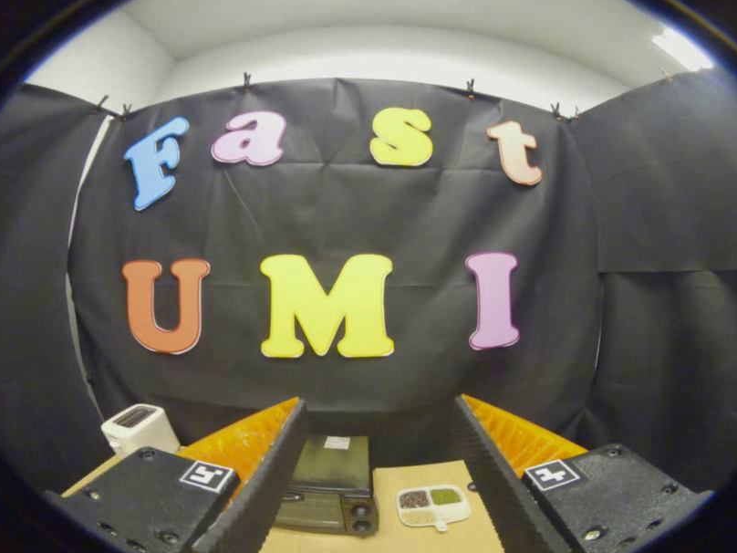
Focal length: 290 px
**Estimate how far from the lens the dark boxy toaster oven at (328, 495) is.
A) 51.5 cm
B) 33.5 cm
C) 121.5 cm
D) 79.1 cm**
B

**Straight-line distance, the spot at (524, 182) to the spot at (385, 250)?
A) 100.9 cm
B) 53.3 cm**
B

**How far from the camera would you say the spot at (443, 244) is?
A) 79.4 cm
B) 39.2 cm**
A

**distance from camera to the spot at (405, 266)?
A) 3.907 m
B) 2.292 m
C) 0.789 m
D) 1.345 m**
C

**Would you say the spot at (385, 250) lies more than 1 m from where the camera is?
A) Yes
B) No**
B

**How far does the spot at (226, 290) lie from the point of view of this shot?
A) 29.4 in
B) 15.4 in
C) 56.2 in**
A

